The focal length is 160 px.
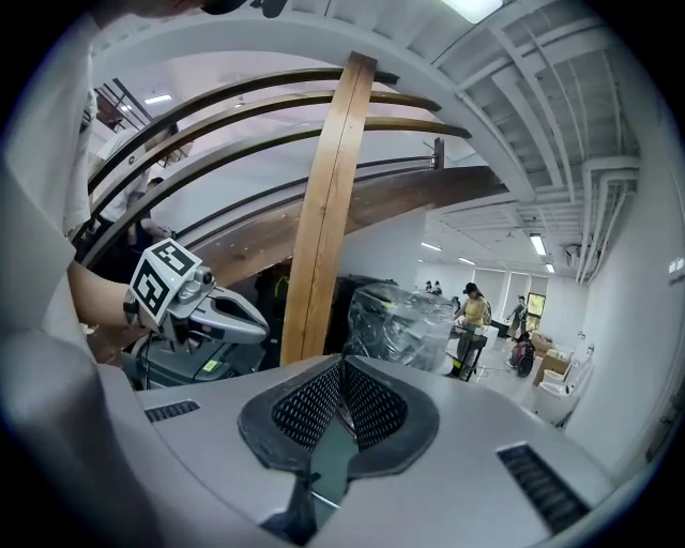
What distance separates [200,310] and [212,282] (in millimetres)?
60

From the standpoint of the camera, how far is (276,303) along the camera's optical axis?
3.454 feet

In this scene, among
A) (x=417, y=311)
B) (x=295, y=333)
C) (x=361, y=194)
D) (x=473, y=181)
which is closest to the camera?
(x=295, y=333)

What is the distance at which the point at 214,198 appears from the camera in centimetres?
147.6

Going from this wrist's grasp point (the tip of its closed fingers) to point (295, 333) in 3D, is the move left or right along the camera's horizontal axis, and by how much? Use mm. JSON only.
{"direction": "left", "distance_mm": 158}

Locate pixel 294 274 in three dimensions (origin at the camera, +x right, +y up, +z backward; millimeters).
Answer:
(-157, 5, -503)

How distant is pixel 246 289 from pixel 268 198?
117.2cm

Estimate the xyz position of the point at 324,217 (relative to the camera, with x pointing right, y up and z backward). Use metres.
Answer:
(-0.063, 0.191, -0.510)

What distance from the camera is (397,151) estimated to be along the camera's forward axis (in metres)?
2.177

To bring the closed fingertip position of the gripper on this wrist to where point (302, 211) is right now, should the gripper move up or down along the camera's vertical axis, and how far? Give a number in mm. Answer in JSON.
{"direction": "up", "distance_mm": 261}

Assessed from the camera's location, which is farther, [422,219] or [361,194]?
[422,219]

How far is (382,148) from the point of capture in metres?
2.072

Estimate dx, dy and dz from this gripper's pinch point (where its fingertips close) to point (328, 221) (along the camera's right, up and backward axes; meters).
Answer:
(-0.045, 0.234, -0.407)

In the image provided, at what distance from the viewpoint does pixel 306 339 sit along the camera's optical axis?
0.539 m

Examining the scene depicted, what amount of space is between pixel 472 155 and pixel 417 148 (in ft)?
6.186

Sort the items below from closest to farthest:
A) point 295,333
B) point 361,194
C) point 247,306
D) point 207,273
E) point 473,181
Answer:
point 207,273 → point 247,306 → point 295,333 → point 361,194 → point 473,181

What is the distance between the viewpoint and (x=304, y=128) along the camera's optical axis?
48.9cm

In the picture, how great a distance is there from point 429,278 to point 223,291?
5248 millimetres

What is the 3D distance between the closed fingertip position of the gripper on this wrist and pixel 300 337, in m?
0.478

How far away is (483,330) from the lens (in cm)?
199.7

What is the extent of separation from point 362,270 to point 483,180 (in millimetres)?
1644

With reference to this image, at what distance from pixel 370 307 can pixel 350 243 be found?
1.196 m

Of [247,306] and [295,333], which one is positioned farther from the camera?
[295,333]

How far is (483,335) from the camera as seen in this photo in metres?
1.967

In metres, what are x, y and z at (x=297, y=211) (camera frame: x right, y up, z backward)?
(-0.191, 0.264, -0.619)

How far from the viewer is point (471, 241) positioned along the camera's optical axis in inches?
147.07
